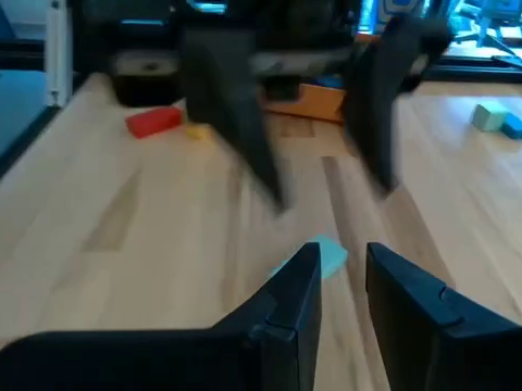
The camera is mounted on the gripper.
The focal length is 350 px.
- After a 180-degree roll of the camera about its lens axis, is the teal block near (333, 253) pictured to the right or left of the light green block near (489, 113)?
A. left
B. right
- B
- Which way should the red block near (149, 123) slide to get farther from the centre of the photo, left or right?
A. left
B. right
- A
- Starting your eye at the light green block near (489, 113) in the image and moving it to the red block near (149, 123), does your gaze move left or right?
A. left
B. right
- A
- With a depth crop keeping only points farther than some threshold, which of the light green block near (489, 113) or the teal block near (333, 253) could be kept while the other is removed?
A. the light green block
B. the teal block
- A
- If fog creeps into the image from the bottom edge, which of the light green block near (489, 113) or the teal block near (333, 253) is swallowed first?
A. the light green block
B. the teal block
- B
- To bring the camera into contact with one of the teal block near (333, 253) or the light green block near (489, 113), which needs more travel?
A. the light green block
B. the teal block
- A
